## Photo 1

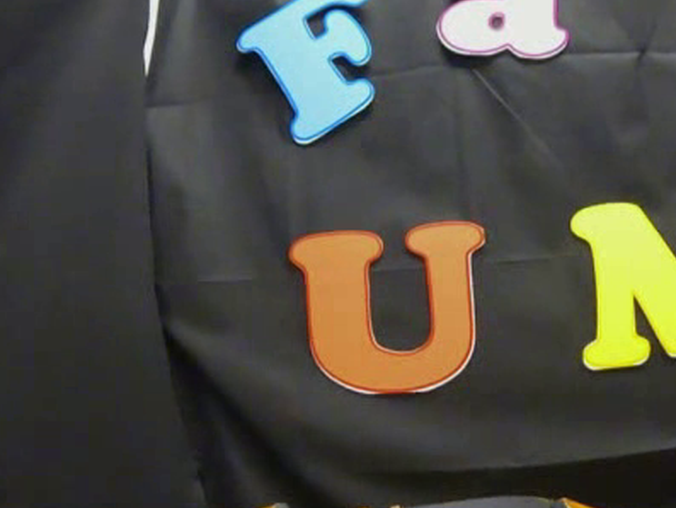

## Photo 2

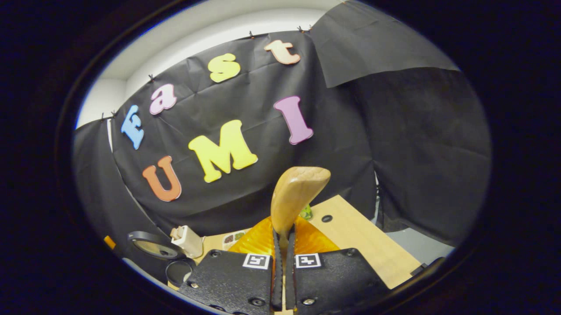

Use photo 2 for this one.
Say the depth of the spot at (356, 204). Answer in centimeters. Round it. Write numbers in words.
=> ninety-four centimetres
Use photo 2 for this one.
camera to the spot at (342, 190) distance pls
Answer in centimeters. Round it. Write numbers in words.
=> ninety centimetres
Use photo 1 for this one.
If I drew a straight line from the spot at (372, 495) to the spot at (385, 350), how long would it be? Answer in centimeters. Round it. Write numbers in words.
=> twenty-eight centimetres
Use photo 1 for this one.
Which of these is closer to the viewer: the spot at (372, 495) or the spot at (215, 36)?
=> the spot at (372, 495)
